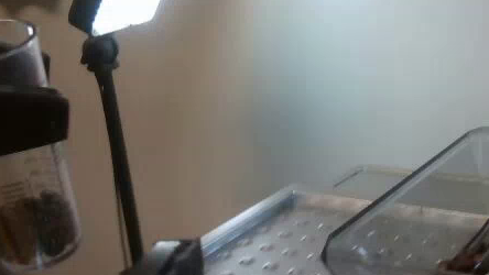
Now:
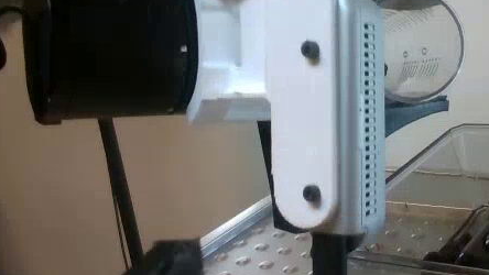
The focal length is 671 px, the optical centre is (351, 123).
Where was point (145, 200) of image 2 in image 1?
[150, 194]
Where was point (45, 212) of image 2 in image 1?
hidden
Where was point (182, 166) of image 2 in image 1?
[187, 162]
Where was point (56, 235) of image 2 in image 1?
hidden
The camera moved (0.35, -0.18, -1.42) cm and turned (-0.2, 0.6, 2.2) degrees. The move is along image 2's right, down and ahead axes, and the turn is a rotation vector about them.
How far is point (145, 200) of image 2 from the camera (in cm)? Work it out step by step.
Match in image 1: (150, 194)
Lens distortion: small
Without the rotation = (150, 194) rotated by (0.2, -0.6, -2.2) degrees = (145, 200)
Parallax in x = 145 - 145 = 0 px, too small to triangulate
Depth by eye ≈ 172.2 cm
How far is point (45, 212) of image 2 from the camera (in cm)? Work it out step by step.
Match in image 1: hidden, so can't triangulate
Depth by eye ≈ 202.9 cm
